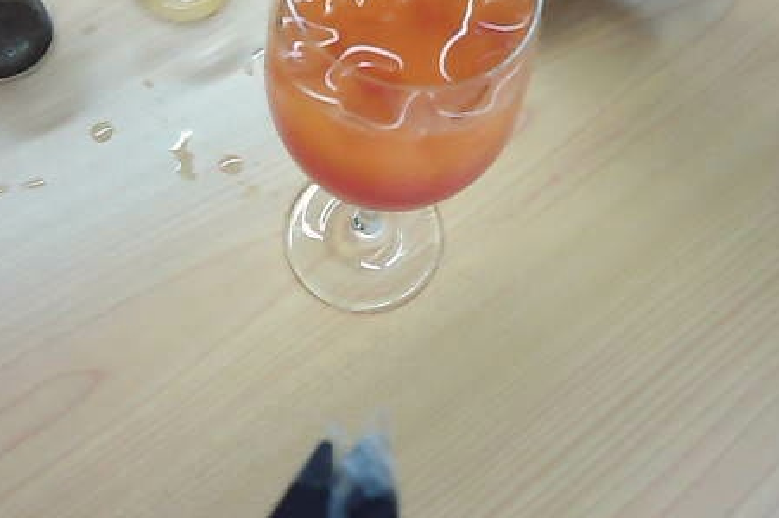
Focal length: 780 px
<question>Give the pixel coordinates of the goblet. Don't guess: give 'null' if it isn't shown.</question>
<answer><403, 54></answer>
